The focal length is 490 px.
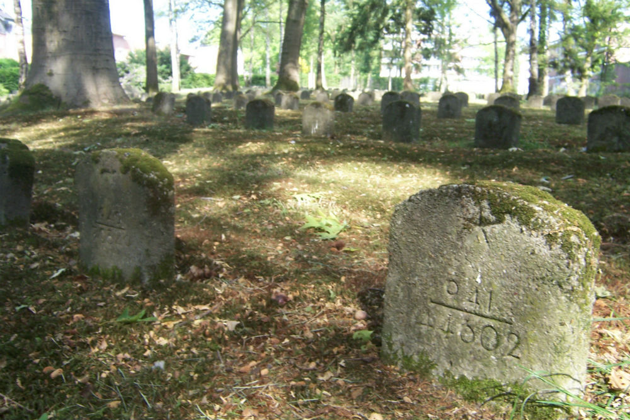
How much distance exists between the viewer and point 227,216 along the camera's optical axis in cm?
617

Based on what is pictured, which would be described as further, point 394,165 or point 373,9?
point 373,9

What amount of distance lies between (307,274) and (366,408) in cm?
193

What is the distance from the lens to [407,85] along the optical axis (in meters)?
27.8

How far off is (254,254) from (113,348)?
1853mm

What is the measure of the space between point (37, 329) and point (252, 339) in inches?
61.4

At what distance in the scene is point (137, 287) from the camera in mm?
4301

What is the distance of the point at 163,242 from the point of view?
4312 mm

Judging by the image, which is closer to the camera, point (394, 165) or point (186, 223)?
point (186, 223)

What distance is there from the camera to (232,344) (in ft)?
11.9

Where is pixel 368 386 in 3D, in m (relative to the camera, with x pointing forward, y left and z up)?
(3.04, -0.33, -1.09)

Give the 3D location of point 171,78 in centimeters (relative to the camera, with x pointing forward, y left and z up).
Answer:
(4978, 1445, 1328)

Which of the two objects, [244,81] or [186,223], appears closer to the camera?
[186,223]

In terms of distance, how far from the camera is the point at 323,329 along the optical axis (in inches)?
150

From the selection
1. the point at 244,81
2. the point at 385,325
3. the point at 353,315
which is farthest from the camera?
the point at 244,81

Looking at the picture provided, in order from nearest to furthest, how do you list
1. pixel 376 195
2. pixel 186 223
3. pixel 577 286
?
pixel 577 286 → pixel 186 223 → pixel 376 195

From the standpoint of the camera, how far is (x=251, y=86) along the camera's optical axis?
4703cm

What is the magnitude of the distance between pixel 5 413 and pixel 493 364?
2.80 meters

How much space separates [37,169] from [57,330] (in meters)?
5.01

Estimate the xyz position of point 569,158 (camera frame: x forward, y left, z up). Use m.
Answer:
(8.25, -4.25, 0.86)

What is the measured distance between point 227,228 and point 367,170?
324 cm

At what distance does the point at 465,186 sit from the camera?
281 centimetres

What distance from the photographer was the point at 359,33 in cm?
3397
